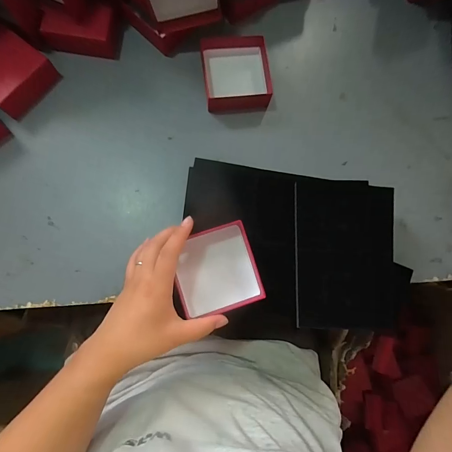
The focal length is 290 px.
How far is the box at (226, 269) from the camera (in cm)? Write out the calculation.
Endpoints: (201, 231), (227, 311)
Physical size ≈ 9.3 cm
Size in pixels = √((227 - 201)² + (311 - 231)²) = 84 px
Depth = focal length · physical size / size in pixels = 290 · 9.3 / 84 = 32.1 cm
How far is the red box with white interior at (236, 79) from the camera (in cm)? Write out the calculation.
Endpoints: (236, 36), (236, 112)
Physical size ≈ 10.6 cm
Size in pixels = 112 - 36 = 76 px
Depth = focal length · physical size / size in pixels = 290 · 10.6 / 76 = 40.4 cm
